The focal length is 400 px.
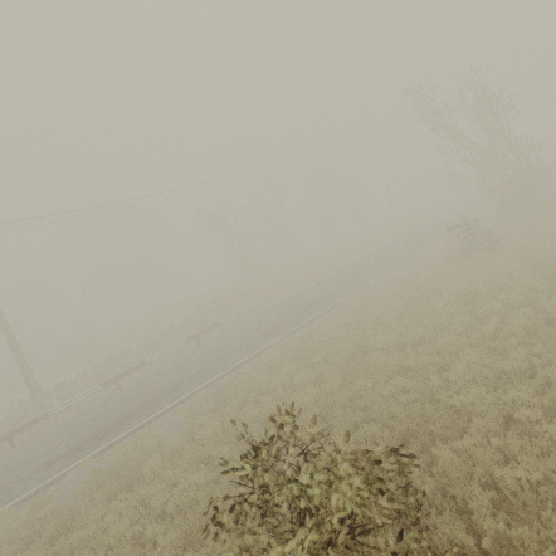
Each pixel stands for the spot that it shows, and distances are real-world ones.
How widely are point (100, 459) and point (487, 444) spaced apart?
510 inches

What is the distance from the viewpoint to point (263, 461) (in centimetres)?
596

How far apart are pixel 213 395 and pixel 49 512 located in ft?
17.7

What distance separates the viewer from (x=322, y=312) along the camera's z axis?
2119 centimetres

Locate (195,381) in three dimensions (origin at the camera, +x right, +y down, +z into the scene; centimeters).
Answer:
(-355, 446, 1853)

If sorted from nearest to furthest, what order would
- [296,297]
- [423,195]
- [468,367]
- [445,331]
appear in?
1. [468,367]
2. [445,331]
3. [296,297]
4. [423,195]

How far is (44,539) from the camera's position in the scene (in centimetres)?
1140

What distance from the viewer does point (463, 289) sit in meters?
15.3

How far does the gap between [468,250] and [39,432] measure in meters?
23.8

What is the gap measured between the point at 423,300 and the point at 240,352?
29.5ft

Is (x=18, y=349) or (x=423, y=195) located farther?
(x=423, y=195)

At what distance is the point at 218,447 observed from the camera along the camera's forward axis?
11.2m

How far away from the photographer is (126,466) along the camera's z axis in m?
13.7

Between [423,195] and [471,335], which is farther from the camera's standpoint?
[423,195]

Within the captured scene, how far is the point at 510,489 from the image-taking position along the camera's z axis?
6.57m

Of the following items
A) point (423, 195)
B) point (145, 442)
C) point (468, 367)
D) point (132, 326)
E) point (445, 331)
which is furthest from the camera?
point (423, 195)

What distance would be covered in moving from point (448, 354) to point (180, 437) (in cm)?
856

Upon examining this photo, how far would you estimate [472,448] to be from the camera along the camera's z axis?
7114mm

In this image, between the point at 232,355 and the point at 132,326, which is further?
the point at 132,326

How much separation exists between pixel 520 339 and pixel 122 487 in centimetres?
1115

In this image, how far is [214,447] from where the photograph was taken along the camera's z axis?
11.2 meters

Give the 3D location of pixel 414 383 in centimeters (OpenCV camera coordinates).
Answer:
(336, 252, 994)
